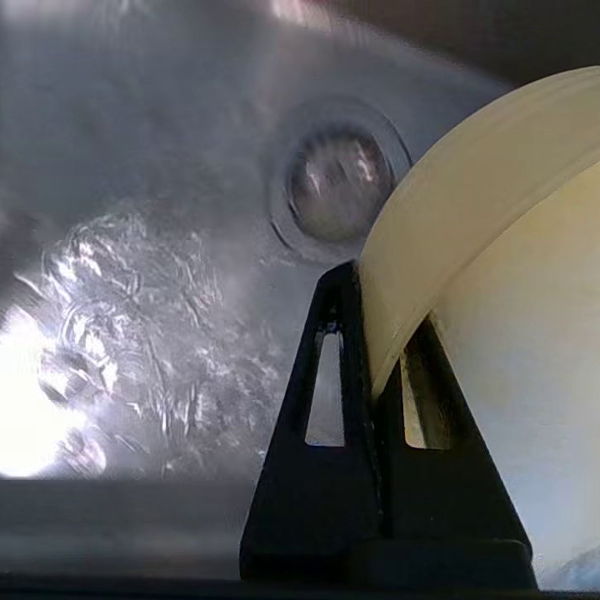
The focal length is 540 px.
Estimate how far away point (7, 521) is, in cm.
30.6
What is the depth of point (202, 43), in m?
0.307
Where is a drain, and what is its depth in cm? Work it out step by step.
Pixel: (339, 167)
Edges: (288, 246), (369, 107)
Size in pixels = sqrt((369 - 288)^2 + (246 - 107)^2) = 161 px
Real size: about 10.7 cm
Distance = focal length * real size / size in pixels = 540 * 10.7 / 161 = 35.9 cm
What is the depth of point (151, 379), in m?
0.332
